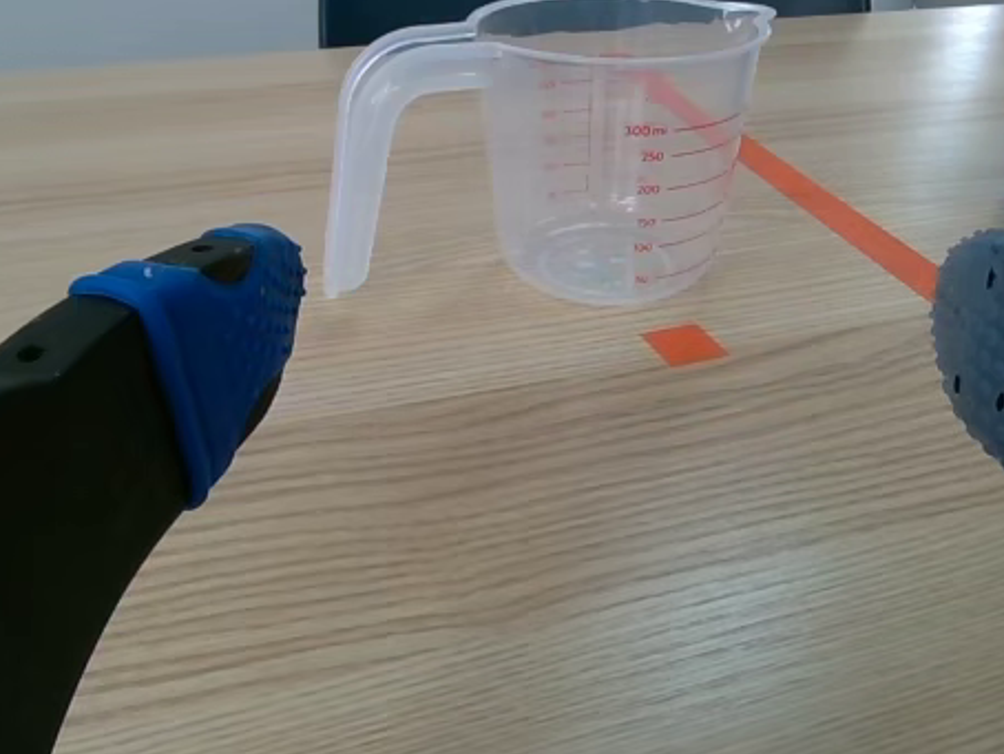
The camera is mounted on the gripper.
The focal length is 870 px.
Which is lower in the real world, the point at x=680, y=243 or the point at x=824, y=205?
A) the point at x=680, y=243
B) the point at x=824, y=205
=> B
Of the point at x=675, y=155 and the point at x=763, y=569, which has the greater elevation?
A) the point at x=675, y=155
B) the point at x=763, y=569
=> A
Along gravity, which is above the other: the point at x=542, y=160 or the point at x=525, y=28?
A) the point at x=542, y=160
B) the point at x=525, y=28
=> B
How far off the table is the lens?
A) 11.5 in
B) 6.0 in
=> B
